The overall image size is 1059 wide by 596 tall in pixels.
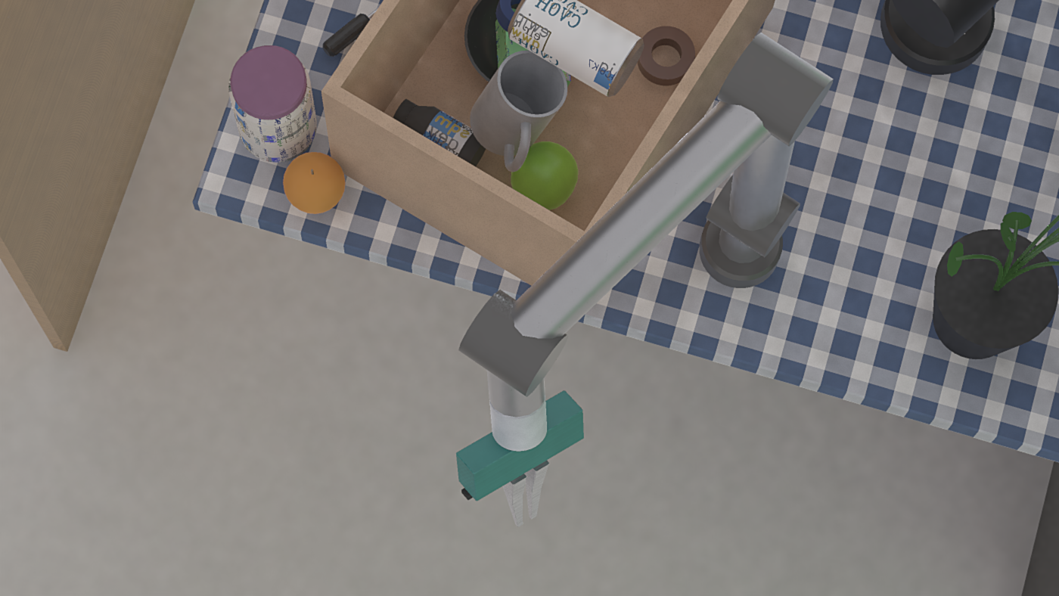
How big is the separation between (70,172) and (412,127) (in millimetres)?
745

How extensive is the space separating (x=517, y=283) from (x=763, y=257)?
254 mm

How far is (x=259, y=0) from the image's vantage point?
357.7cm

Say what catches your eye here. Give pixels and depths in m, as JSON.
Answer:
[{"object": "screwdriver", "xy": [346, 34], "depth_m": 2.626}]

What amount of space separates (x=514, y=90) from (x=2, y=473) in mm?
1165

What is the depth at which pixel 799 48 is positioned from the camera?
2656 millimetres

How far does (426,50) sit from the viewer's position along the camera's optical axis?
2641mm

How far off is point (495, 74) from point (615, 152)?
0.202m

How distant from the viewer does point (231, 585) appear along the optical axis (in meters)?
3.339

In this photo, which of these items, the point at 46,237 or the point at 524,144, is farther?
the point at 46,237

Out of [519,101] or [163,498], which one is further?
[163,498]

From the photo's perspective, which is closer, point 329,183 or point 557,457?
point 329,183

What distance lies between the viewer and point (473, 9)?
2.616 meters

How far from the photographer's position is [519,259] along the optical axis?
2.516 meters

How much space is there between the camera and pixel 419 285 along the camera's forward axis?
346.4cm

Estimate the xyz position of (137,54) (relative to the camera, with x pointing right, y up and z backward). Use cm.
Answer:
(-52.2, 32.5, -332.7)

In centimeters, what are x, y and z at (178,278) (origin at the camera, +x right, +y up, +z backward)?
(-48.6, 2.7, -345.7)

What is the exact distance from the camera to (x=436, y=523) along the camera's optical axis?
11.059 feet
